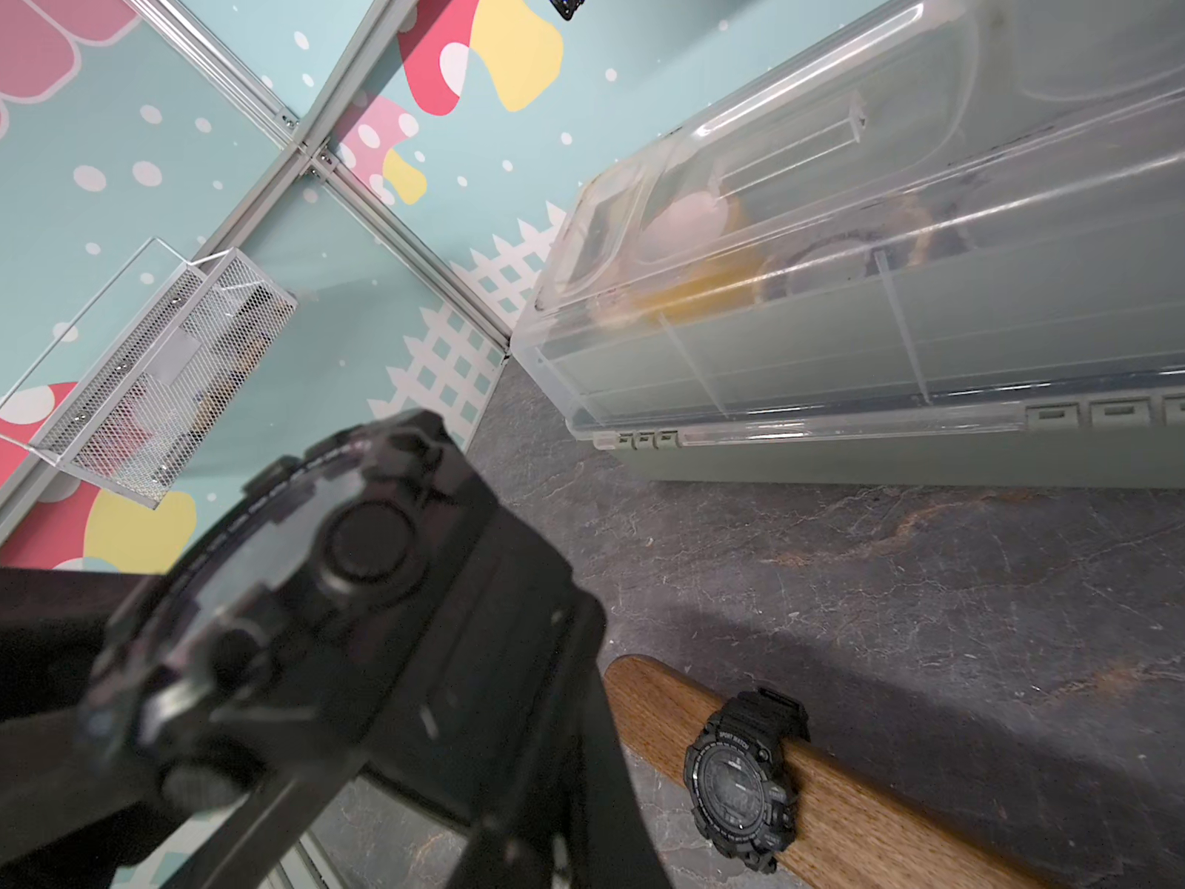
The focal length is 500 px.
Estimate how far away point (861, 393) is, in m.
0.287
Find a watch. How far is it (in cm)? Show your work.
Location: (737, 779)
Edge pixels: (684, 769), (793, 784)
Apparent span = √((793 - 684)² + (784 - 769)²) = 110 px
True span ≈ 5.3 cm
Depth = focal length × true span / apparent span = 500 × 5.3 / 110 = 24.1 cm
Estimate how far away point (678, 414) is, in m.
0.376
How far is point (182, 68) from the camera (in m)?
0.645
